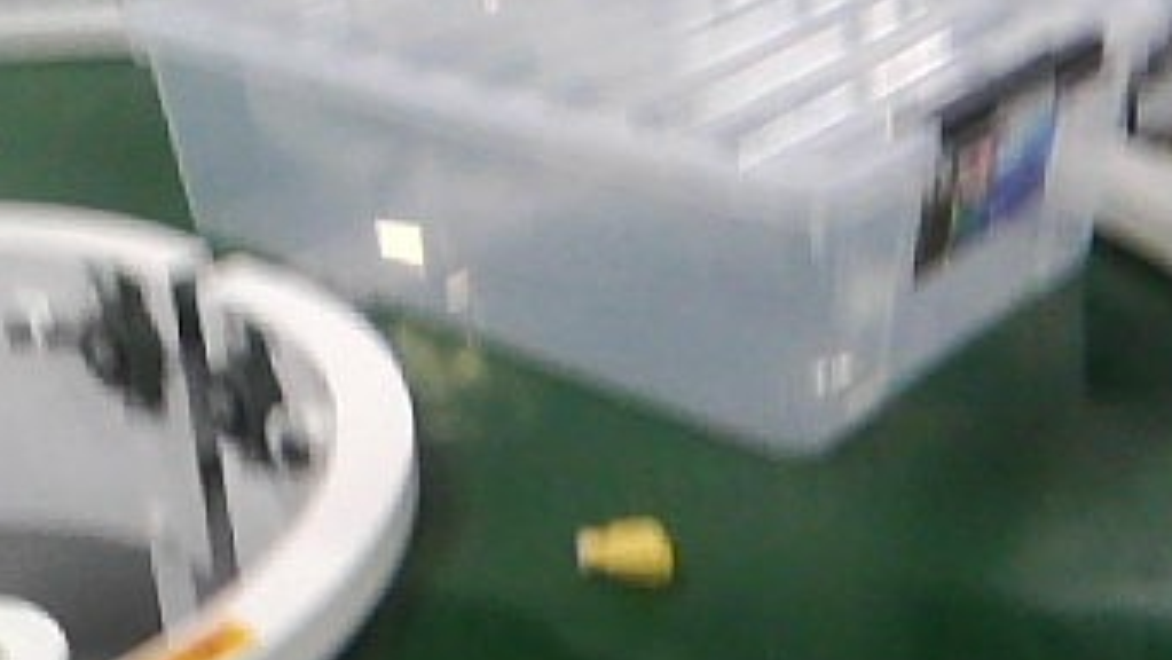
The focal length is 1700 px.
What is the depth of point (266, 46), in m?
1.11
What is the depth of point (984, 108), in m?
0.94
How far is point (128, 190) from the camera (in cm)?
140.8
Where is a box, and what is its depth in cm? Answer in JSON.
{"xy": [730, 177], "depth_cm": 85.5}
